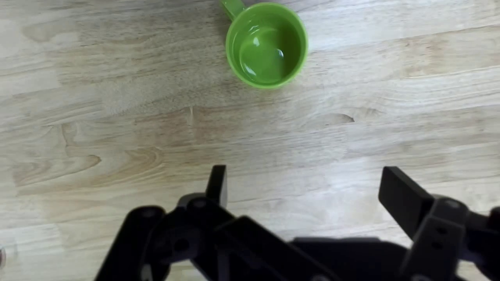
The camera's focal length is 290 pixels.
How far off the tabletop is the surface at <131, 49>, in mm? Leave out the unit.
0
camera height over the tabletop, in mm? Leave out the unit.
403
